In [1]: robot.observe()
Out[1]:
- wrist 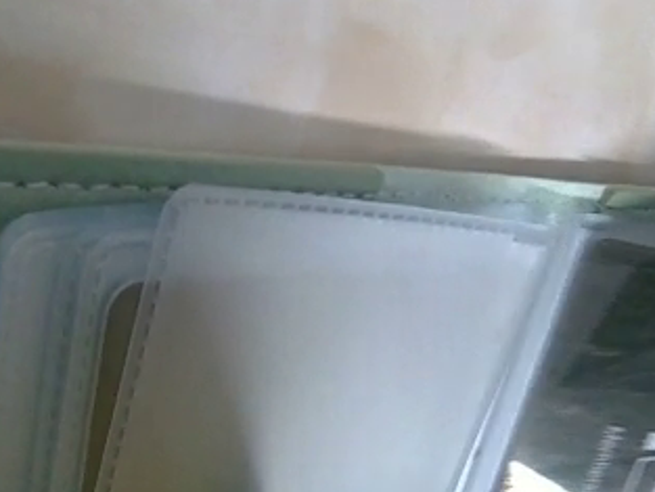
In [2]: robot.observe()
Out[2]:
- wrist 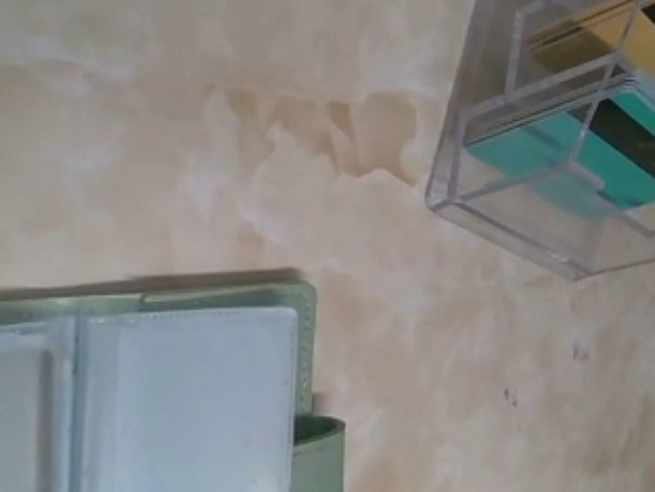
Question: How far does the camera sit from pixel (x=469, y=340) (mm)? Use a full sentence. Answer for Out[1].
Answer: The camera sees pixel (x=469, y=340) at a depth of 107 mm.

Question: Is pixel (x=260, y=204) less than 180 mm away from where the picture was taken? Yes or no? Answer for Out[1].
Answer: Yes.

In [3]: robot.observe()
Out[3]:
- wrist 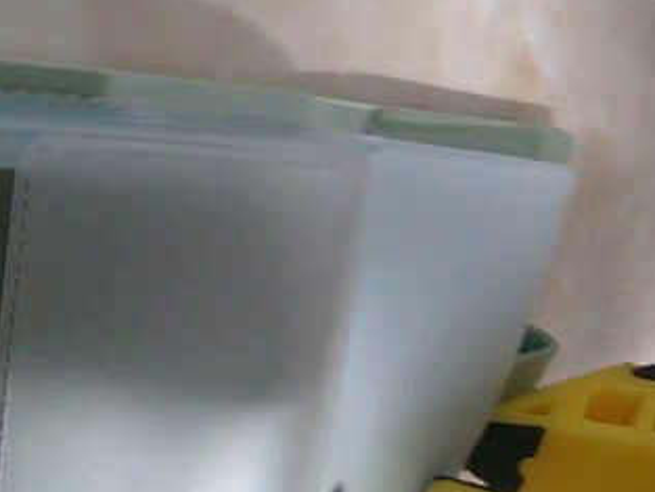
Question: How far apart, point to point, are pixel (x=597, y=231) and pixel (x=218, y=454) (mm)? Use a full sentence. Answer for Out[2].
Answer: In the real scene, pixel (x=597, y=231) and pixel (x=218, y=454) are separated by 196 mm, point to point.

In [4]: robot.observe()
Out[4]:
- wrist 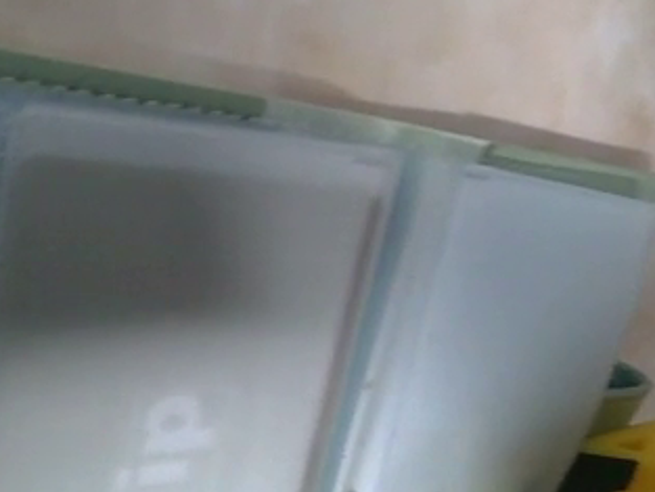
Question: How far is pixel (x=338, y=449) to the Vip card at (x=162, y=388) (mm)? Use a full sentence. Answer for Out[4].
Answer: A string stretched from pixel (x=338, y=449) to the Vip card at (x=162, y=388) would measure 37 mm.

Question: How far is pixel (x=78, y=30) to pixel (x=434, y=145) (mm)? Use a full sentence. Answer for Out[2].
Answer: Pixel (x=78, y=30) and pixel (x=434, y=145) sit about 130 mm from each other.

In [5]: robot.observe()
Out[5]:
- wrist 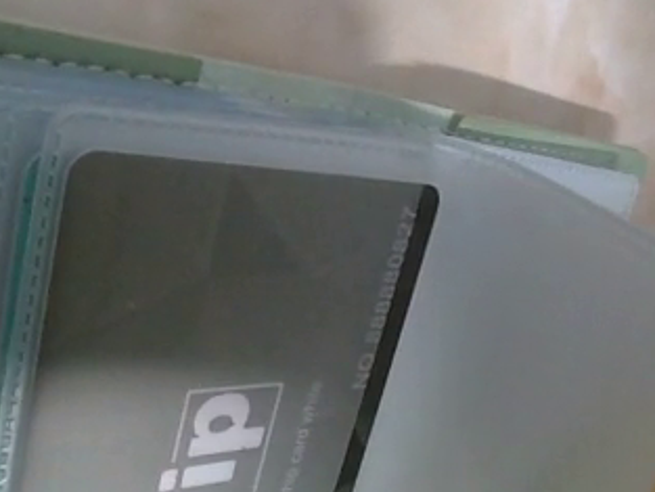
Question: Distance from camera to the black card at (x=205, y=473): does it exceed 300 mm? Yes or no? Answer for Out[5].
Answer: No.

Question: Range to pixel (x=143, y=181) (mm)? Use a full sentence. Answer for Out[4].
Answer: In camera coordinates, pixel (x=143, y=181) has a depth of 97 mm.

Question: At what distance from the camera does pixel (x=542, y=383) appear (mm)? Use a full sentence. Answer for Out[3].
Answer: Pixel (x=542, y=383) appears at a camera distance of 204 mm.

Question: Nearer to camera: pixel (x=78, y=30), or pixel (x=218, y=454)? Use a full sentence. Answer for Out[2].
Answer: Looking at pixel (x=78, y=30) and pixel (x=218, y=454), the camera sits closer to pixel (x=78, y=30).

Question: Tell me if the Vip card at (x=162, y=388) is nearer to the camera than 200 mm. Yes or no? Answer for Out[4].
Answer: Yes.

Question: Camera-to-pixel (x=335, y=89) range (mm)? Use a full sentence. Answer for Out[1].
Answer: Pixel (x=335, y=89) has a depth from the camera of 90 mm.

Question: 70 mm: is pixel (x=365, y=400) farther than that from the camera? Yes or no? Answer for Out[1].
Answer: Yes.

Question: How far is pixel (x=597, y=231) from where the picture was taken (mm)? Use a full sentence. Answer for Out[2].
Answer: Measured from the camera, pixel (x=597, y=231) is 339 mm away.

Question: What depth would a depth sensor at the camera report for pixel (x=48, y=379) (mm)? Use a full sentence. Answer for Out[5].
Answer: From the look of it, pixel (x=48, y=379) is 89 mm from the camera.

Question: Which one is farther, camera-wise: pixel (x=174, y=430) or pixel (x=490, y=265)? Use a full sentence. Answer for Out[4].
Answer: Of pixel (x=174, y=430) and pixel (x=490, y=265), the more distant from the viewpoint is pixel (x=490, y=265).

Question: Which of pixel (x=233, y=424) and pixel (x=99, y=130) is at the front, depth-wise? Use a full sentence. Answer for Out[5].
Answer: Weighing pixel (x=233, y=424) against pixel (x=99, y=130) for camera distance, the nearer is pixel (x=99, y=130).

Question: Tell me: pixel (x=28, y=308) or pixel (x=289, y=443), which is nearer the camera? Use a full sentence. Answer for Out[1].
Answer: Between pixel (x=28, y=308) and pixel (x=289, y=443), the lens is nearest to pixel (x=28, y=308).

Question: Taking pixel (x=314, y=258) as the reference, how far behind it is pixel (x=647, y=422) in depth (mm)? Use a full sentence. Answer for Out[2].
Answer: The camera's distance to pixel (x=647, y=422) is greater than its distance to pixel (x=314, y=258) by 175 mm.

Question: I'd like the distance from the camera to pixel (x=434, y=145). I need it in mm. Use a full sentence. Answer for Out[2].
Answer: From the look of it, pixel (x=434, y=145) is 274 mm from the camera.

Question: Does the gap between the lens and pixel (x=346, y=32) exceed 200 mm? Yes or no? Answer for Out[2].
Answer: Yes.

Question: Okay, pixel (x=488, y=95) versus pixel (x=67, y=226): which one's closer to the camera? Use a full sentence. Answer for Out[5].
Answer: Checking pixel (x=488, y=95) against pixel (x=67, y=226), the one with less depth is pixel (x=67, y=226).

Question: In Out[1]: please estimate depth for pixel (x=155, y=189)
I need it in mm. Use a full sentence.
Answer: Seen from the camera, pixel (x=155, y=189) lies at a depth of 78 mm.

